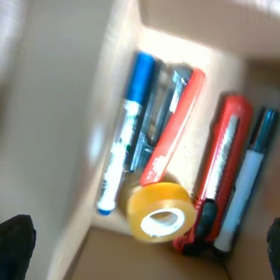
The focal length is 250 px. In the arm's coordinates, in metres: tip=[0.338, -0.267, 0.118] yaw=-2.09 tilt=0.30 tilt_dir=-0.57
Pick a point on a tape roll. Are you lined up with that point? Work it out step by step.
Tape roll: at (159, 209)
Going straight down, the gripper lands at: (145, 159)
Gap right in the picture ≈ 0.011 m
Gap up in the picture ≈ -0.039 m
Picture right, in the arm's axes = (cos(yaw), sin(yaw)) = (cos(-2.09), sin(-2.09)) = (-0.496, -0.868)
Picture up, in the arm's axes = (-sin(yaw), cos(yaw)) = (0.868, -0.496)
Move = gap right * picture right + gap up * picture up = 0.011 * (-0.496, -0.868) + (-0.039) * (0.868, -0.496) = (-0.039, 0.010) m
Goal = tip + move = (0.338, -0.267) + (-0.039, 0.010) = (0.299, -0.257) m
Length of the move = sqrt((-0.039)^2 + 0.010^2) = 0.040 m
Lined up (within 0.02 m)? 0.040 >= 0.02, so no
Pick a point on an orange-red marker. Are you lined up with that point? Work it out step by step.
Orange-red marker: at (172, 125)
Going straight down, the gripper lands at: (145, 159)
Gap right in the picture ≈ 0.021 m
Gap up in the picture ≈ 0.029 m
Picture right, in the arm's axes = (cos(yaw), sin(yaw)) = (cos(-2.09), sin(-2.09)) = (-0.496, -0.868)
Picture up, in the arm's axes = (-sin(yaw), cos(yaw)) = (0.868, -0.496)
Move = gap right * picture right + gap up * picture up = 0.021 * (-0.496, -0.868) + 0.029 * (0.868, -0.496) = (0.015, -0.033) m
Goal = tip + move = (0.338, -0.267) + (0.015, -0.033) = (0.353, -0.300) m
Length of the move = sqrt(0.015^2 + (-0.033)^2) = 0.036 m
Lined up (within 0.02 m)? 0.036 >= 0.02, so no
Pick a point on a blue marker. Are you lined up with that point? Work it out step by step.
Blue marker: at (130, 116)
Going straight down, the gripper lands at: (145, 159)
Gap right in the picture ≈ -0.013 m
Gap up in the picture ≈ 0.035 m
Picture right, in the arm's axes = (cos(yaw), sin(yaw)) = (cos(-2.09), sin(-2.09)) = (-0.496, -0.868)
Picture up, in the arm's axes = (-sin(yaw), cos(yaw)) = (0.868, -0.496)
Move = gap right * picture right + gap up * picture up = -0.013 * (-0.496, -0.868) + 0.035 * (0.868, -0.496) = (0.037, -0.006) m
Goal = tip + move = (0.338, -0.267) + (0.037, -0.006) = (0.375, -0.273) m
Length of the move = sqrt(0.037^2 + (-0.006)^2) = 0.037 m
Lined up (within 0.02 m)? 0.037 >= 0.02, so no
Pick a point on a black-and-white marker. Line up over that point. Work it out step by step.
Black-and-white marker: at (249, 175)
Going straight down, the gripper lands at: (145, 159)
Gap right in the picture ≈ 0.088 m
Gap up in the picture ≈ -0.012 m
Picture right, in the arm's axes = (cos(yaw), sin(yaw)) = (cos(-2.09), sin(-2.09)) = (-0.496, -0.868)
Picture up, in the arm's axes = (-sin(yaw), cos(yaw)) = (0.868, -0.496)
Move = gap right * picture right + gap up * picture up = 0.088 * (-0.496, -0.868) + (-0.012) * (0.868, -0.496) = (-0.054, -0.070) m
Goal = tip + move = (0.338, -0.267) + (-0.054, -0.070) = (0.284, -0.337) m
Length of the move = sqrt((-0.054)^2 + (-0.070)^2) = 0.088 m
Lined up before the move (within 0.02 m)? 0.088 >= 0.02, so no
